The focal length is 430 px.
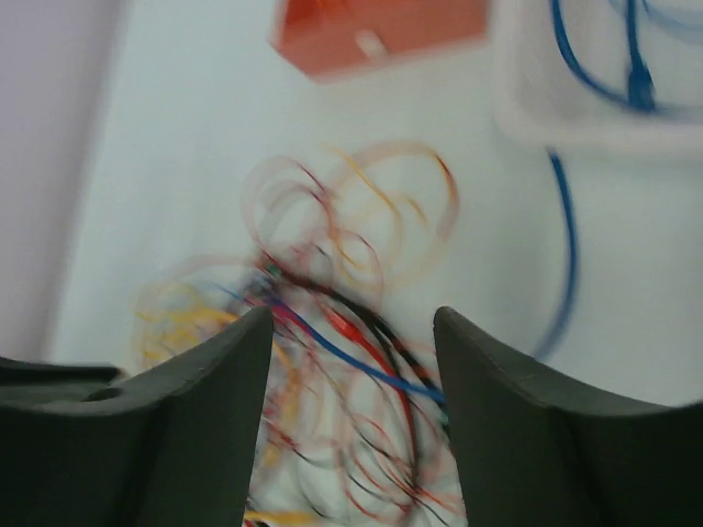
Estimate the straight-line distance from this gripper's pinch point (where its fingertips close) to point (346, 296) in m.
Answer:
0.240

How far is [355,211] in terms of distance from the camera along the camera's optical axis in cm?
40.1

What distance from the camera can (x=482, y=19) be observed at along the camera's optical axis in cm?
33.4

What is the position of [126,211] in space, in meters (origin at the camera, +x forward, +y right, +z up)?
(0.606, -0.326, 0.078)

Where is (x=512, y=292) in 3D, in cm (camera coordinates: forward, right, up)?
(31.8, 11.6, -2.0)

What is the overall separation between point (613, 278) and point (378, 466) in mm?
228

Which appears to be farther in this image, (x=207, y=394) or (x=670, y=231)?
(x=670, y=231)

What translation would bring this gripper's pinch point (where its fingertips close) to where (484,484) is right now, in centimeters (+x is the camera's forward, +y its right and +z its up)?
(-6.1, 2.8, -2.9)

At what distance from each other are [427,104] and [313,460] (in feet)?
1.090

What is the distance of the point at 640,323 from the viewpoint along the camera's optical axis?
0.896 ft

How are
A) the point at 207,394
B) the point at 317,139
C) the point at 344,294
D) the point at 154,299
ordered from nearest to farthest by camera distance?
1. the point at 207,394
2. the point at 344,294
3. the point at 317,139
4. the point at 154,299

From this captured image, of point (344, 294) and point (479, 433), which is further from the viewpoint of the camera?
point (344, 294)

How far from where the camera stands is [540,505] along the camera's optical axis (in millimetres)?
67

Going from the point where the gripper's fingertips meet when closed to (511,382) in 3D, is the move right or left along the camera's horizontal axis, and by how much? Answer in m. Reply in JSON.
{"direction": "right", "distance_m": 0.031}

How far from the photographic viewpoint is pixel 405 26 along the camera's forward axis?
1.128ft

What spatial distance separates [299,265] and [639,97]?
1.003 feet

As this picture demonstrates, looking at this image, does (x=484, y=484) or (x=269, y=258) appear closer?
(x=484, y=484)

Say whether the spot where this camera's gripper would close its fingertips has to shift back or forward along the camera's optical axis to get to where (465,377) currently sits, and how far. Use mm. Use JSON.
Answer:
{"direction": "back", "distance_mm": 46}

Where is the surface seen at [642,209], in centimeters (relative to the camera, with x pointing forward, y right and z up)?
(28.2, 19.0, 3.8)

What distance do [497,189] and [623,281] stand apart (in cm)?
11.1

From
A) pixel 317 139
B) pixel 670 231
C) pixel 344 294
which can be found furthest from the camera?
pixel 317 139

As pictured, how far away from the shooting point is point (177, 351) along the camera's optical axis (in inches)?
19.76

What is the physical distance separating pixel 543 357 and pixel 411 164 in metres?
0.192

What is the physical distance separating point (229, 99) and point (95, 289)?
13.40 inches

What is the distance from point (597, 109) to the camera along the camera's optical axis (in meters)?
0.301

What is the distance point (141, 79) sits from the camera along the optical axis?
2.113 ft

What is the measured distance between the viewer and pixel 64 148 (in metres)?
0.677
